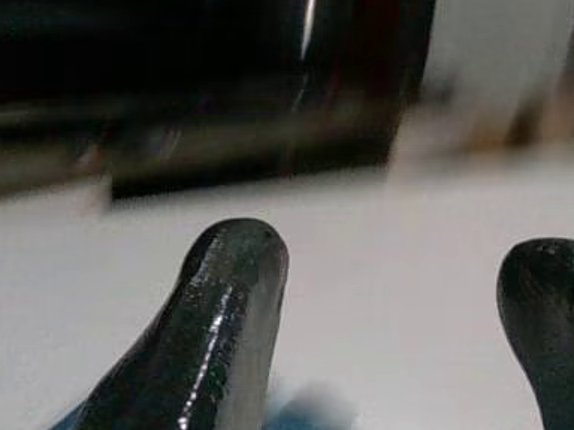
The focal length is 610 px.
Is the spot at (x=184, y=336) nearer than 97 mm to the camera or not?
Yes.

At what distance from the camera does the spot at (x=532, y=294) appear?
89 mm.

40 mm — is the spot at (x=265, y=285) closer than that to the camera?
No.

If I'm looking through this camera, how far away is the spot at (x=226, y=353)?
67 mm.

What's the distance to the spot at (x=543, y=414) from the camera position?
86 mm.

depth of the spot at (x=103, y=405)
62 mm.

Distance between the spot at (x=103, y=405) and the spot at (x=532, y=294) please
62 mm.

